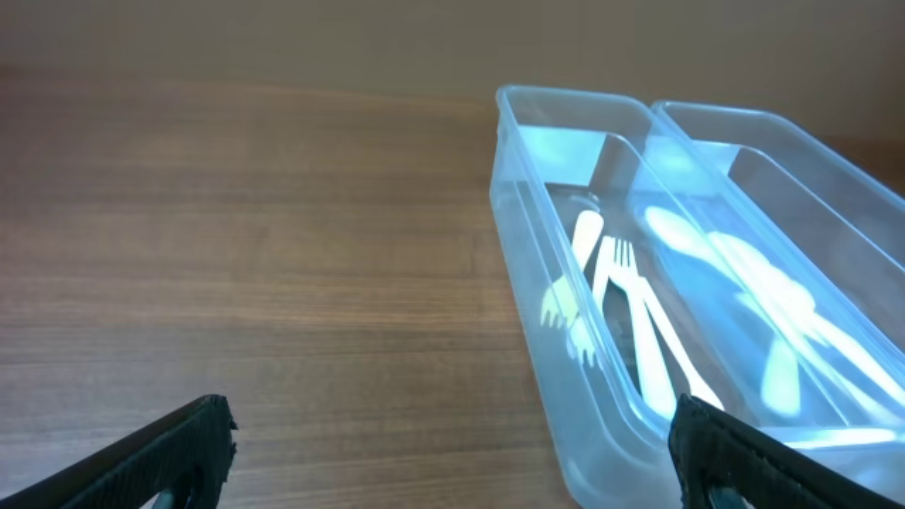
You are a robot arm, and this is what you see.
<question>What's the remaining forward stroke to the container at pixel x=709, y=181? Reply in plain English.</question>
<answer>Depth-wise, along the approach, the container at pixel x=709, y=181 lies in front of the fingers by 0.234 meters.</answer>
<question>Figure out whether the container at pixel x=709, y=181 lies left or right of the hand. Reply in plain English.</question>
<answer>The side of the gripper that the container at pixel x=709, y=181 is on is the right.</answer>
